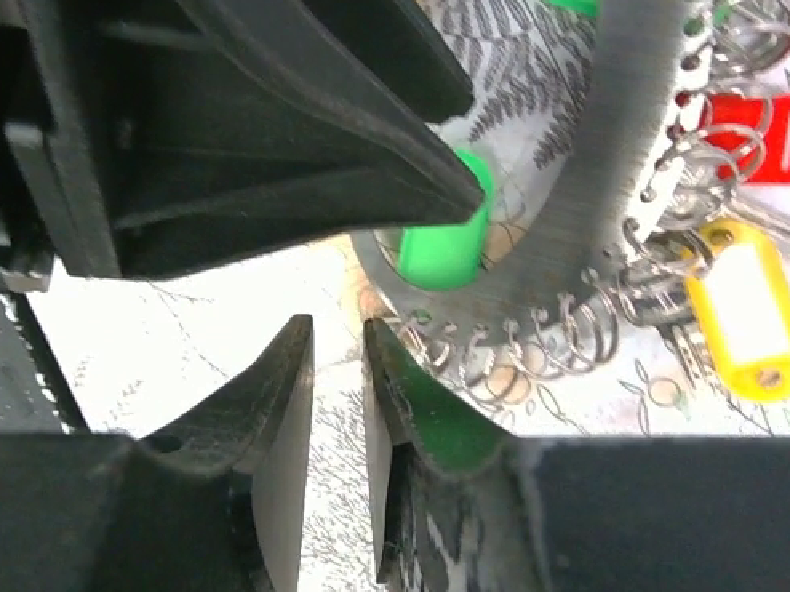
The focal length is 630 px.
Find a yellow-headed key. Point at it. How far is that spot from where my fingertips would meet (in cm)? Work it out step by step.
Where the fingertips would meet: pixel (337, 332), depth ≈ 14.9 cm
Yellow-headed key: pixel (744, 306), depth ≈ 15.7 cm
Ahead = object depth - fingertip depth = 15.7 - 14.9 = 0.8 cm
Right of the fingertips ≈ 10.3 cm
Down from the fingertips ≈ -0.5 cm
Total distance = √(ahead² + right² + down²) = √(0.8² + 10.3² + (-0.5)²) = 10.3 cm
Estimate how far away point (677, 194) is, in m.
0.16
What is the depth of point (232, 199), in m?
0.11
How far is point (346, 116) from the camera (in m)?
0.10
